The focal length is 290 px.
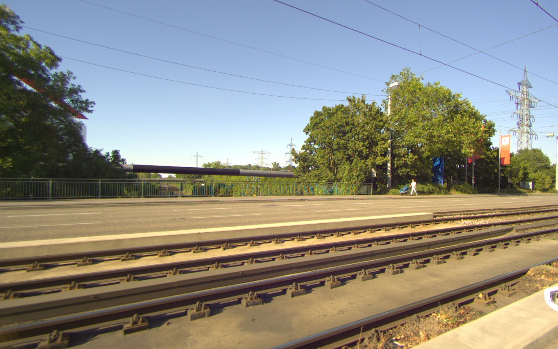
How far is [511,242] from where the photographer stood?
7707 mm

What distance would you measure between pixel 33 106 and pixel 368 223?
78.1ft

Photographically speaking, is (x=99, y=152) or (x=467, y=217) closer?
(x=467, y=217)

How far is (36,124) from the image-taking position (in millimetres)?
20770

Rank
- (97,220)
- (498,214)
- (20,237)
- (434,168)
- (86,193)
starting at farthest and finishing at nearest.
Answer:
(434,168)
(86,193)
(498,214)
(97,220)
(20,237)

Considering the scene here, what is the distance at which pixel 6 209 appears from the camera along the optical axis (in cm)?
1272

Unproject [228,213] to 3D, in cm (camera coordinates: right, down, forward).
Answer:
(-226, 152, 1237)

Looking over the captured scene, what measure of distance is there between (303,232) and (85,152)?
68.3ft

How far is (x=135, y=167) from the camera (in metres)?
34.4

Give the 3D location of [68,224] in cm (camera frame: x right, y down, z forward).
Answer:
(-667, 143, 897)

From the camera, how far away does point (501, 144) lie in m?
46.3

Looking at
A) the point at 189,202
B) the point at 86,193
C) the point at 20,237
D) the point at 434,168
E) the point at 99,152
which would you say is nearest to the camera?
the point at 20,237

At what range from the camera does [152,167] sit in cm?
3541

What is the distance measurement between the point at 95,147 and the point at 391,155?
105 ft

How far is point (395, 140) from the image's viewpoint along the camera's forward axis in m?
33.8

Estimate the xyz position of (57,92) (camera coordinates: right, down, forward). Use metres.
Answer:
(-16.19, -5.82, 20.70)

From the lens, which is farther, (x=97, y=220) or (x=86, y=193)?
(x=86, y=193)

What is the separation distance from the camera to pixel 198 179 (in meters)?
21.1

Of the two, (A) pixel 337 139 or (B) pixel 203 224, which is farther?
(A) pixel 337 139

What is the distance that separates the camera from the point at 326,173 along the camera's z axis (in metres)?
32.8

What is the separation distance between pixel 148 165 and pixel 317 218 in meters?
30.1

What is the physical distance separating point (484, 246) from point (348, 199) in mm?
16410

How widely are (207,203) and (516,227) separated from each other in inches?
577
